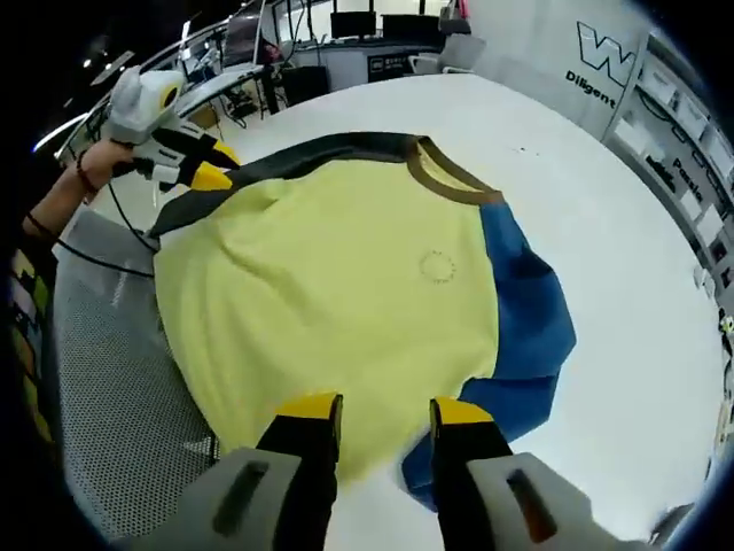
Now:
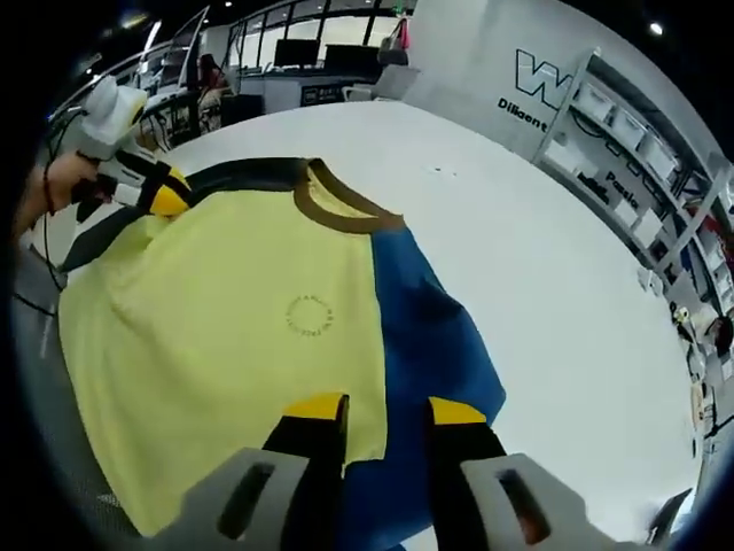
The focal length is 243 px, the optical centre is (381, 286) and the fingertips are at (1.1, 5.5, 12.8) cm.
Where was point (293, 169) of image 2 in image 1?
[402, 144]
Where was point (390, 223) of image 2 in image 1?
[493, 197]
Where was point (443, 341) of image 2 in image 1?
[538, 294]
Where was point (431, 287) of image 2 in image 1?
[529, 251]
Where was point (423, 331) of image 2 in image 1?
[525, 283]
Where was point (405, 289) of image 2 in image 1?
[509, 251]
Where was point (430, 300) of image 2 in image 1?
[528, 261]
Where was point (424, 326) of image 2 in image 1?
[525, 280]
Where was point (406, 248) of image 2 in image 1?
[507, 219]
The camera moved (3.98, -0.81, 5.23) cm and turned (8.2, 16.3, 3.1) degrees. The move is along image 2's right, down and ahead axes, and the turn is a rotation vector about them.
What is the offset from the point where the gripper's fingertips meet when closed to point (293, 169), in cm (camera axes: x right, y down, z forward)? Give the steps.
In image 1: (402, 144)
Lens distortion: too large to triangulate
Depth ≈ 25.3 cm
Right of the camera ≈ -10.6 cm
Down from the camera ≈ -14.1 cm
Offset = (right, down, depth) − fingertips = (-10.6, -14.1, 25.3) − (1.1, 5.5, 12.8) = (-11.7, -19.6, 12.5) cm
Between the fingers? no
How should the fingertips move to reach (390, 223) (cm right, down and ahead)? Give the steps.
In image 1: (493, 197)
Lens distortion: too large to triangulate
Depth ≈ 23.9 cm
Right of the camera ≈ 1.0 cm
Down from the camera ≈ -6.4 cm
Offset = (right, down, depth) − fingertips = (1.0, -6.4, 23.9) − (1.1, 5.5, 12.8) = (-0.1, -11.9, 11.1) cm
Between the fingers? no
